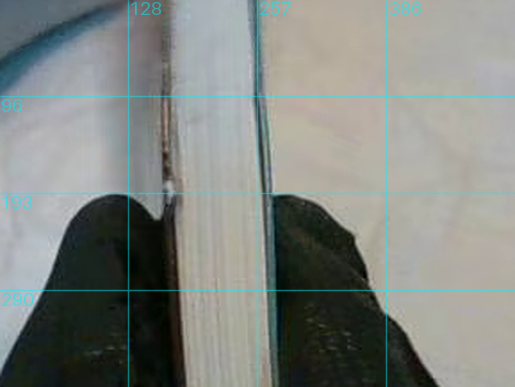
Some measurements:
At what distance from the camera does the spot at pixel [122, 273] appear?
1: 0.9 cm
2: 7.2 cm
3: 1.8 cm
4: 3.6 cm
2
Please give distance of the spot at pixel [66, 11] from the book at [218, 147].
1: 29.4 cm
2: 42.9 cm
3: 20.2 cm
2
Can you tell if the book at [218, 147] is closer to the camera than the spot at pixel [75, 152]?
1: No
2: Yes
2
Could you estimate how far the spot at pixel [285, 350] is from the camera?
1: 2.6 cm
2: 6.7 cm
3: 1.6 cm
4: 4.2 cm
2
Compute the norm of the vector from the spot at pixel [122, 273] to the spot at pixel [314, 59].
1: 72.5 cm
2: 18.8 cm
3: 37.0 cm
3
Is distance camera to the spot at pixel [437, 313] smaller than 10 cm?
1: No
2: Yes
1
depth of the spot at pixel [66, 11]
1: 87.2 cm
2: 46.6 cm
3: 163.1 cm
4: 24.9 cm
2
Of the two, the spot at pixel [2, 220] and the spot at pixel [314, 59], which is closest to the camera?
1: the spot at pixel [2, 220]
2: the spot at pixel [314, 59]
1
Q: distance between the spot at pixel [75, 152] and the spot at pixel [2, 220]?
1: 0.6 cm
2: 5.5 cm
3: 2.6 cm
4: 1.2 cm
2
